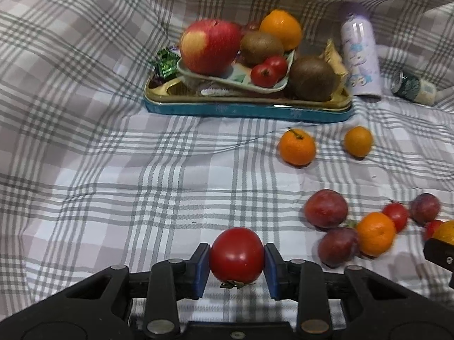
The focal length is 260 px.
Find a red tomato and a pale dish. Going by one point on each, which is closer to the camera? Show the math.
Red tomato: at (236, 255), depth ≈ 13.6 cm
Pale dish: at (237, 78), depth ≈ 33.4 cm
Comparison: 13.6 < 33.4
Answer: red tomato
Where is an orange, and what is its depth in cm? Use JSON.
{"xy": [281, 29], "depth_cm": 35.0}
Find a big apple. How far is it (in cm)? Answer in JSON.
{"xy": [209, 45], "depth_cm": 27.2}
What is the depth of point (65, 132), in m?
0.274
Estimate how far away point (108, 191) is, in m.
0.263
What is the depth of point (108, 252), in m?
0.223
